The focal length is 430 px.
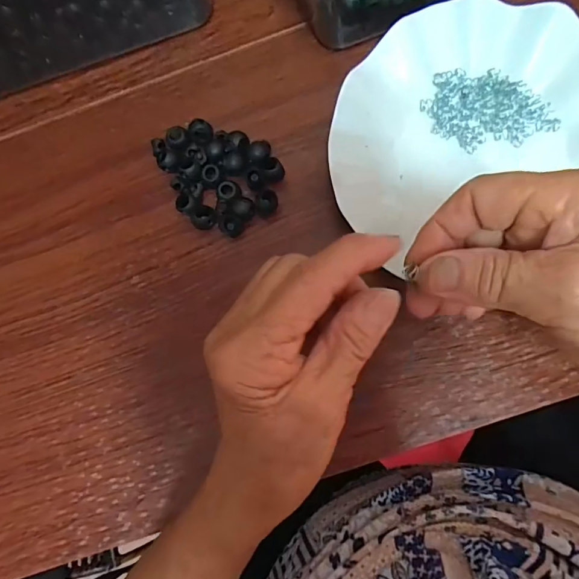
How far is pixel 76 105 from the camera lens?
30.8 centimetres

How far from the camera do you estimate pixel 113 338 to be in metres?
0.28

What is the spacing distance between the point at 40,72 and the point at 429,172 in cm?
28.2

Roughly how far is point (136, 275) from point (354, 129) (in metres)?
0.17

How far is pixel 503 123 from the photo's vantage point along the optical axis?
272mm

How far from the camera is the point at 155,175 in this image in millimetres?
287

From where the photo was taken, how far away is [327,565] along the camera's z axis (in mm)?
271

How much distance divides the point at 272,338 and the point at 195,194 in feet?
0.52

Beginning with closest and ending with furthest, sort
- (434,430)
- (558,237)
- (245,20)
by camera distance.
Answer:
(558,237) < (434,430) < (245,20)

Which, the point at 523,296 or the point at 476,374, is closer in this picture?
the point at 523,296

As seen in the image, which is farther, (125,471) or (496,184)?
(125,471)

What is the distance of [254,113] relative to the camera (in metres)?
0.30

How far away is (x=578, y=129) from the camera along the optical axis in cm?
26.1

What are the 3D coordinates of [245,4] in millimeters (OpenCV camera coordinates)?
(-31, -203, 308)

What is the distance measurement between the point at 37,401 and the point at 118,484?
0.251ft

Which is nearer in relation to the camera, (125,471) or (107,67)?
(125,471)

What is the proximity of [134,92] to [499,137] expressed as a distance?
0.822ft

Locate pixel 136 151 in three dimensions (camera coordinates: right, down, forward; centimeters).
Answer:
(-10.5, -9.5, 29.7)

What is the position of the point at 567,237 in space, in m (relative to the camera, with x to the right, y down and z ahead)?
(0.102, -0.019, 0.159)

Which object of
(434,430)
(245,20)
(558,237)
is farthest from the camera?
(245,20)

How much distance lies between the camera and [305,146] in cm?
29.6

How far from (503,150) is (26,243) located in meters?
0.33

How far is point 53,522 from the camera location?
266mm
